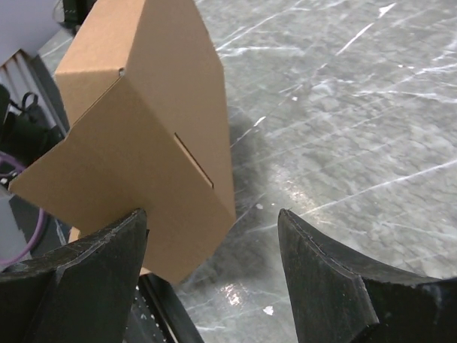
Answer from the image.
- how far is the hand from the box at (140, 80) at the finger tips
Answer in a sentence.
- That's about 7.1 centimetres.
